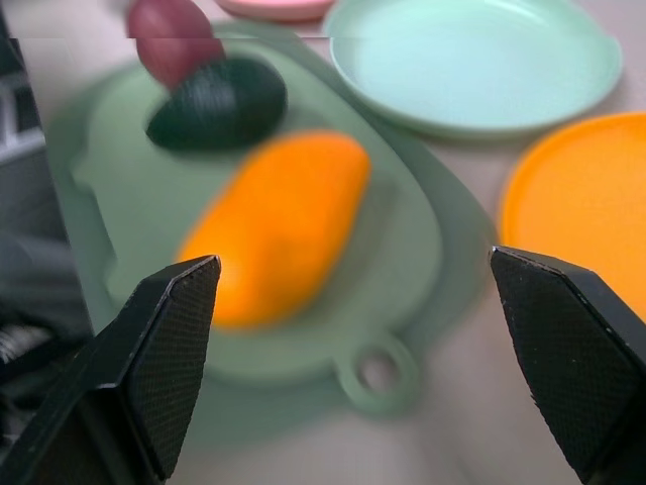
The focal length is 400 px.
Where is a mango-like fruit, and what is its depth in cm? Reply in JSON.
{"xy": [279, 226], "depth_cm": 16.2}
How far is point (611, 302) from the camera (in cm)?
6.7
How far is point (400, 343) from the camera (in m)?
0.178
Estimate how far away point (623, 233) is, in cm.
20.3
